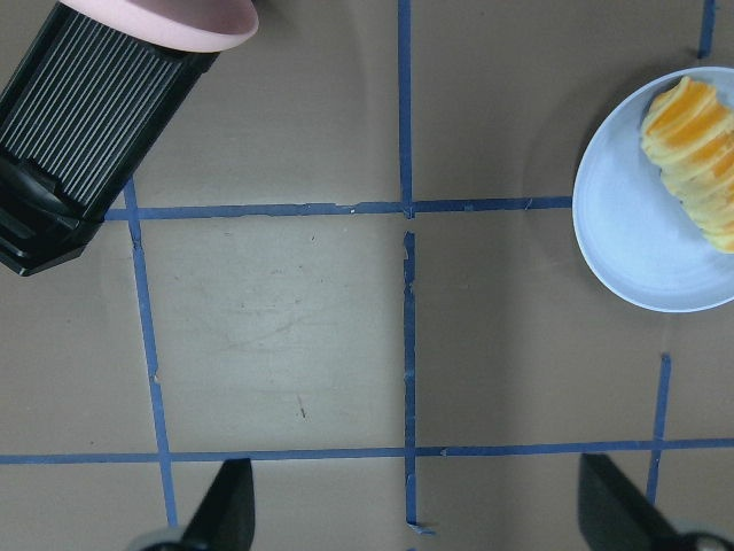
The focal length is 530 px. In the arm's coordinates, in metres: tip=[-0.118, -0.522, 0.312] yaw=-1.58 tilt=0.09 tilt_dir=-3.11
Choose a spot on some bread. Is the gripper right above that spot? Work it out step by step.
Bread: pixel (686, 125)
Going straight down, the gripper lands at: (384, 271)
Offset right in the image ≈ 0.229 m
Offset up in the image ≈ 0.115 m
Image right, in the arm's axes = (cos(yaw), sin(yaw)) = (cos(-1.58), sin(-1.58)) = (-0.009, -1.000)
Image up, in the arm's axes = (-sin(yaw), cos(yaw)) = (1.000, -0.009)
Move = offset right × image right + offset up × image up = 0.229 × (-0.009, -1.000) + 0.115 × (1.000, -0.009) = (0.113, -0.230) m
Target = tip + move = (-0.118, -0.522) + (0.113, -0.230) = (-0.005, -0.752) m
Length of the move = √(0.113² + (-0.230)²) = 0.256 m
Lined up (within 0.02 m)? 0.256 ≥ 0.02, so no
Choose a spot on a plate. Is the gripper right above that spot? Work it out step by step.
Plate: pixel (640, 243)
Going straight down, the gripper lands at: (384, 271)
Offset right in the image ≈ 0.223 m
Offset up in the image ≈ 0.019 m
Image right, in the arm's axes = (cos(yaw), sin(yaw)) = (cos(-1.58), sin(-1.58)) = (-0.009, -1.000)
Image up, in the arm's axes = (-sin(yaw), cos(yaw)) = (1.000, -0.009)
Move = offset right × image right + offset up × image up = 0.223 × (-0.009, -1.000) + 0.019 × (1.000, -0.009) = (0.017, -0.223) m
Target = tip + move = (-0.118, -0.522) + (0.017, -0.223) = (-0.101, -0.745) m
Length of the move = √(0.017² + (-0.223)²) = 0.224 m
Lined up (within 0.02 m)? 0.224 ≥ 0.02, so no
